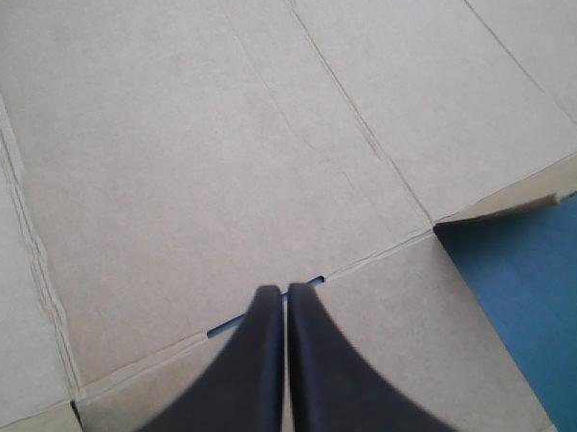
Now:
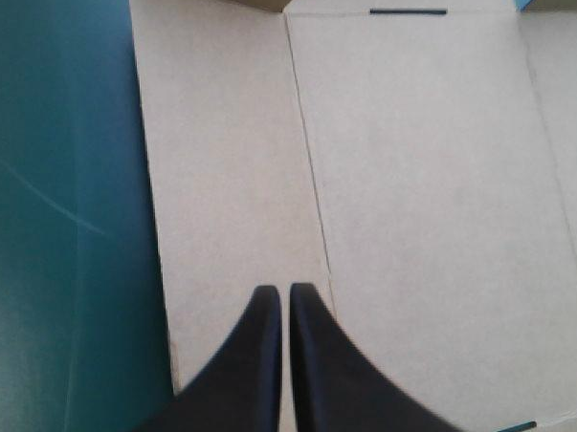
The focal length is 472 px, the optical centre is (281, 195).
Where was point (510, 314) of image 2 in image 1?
[262, 168]
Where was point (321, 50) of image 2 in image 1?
out of view
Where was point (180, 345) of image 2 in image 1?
out of view
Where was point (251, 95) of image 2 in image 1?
out of view
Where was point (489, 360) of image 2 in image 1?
[243, 223]
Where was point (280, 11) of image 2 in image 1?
out of view
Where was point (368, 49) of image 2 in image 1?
out of view
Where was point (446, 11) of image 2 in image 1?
out of view
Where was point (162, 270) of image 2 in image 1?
out of view
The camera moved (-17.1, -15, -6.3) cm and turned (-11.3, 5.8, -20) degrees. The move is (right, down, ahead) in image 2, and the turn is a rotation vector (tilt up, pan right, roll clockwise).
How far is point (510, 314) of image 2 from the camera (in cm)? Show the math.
Match in image 1: (262, 168)
Lens distortion: small
Without the rotation = (262, 168) rotated by (11.3, -5.8, 20) degrees = (241, 60)
Disparity in x = 241 - 510 = -269 px
Pixels from centre = 241 - 281 = -40 px
Depth = (focal length * move right - pixels from centre * move ahead) / disparity = (472 * (-17.1) - (-40) * (-6.3)) / (-269) = (-8071.2 - 252) / (-269) = -8323.2 / (-269) = 30.9 cm
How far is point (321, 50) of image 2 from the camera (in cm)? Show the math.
Match in image 1: out of view, so can't triangulate
Estimated depth ~ 30.7 cm
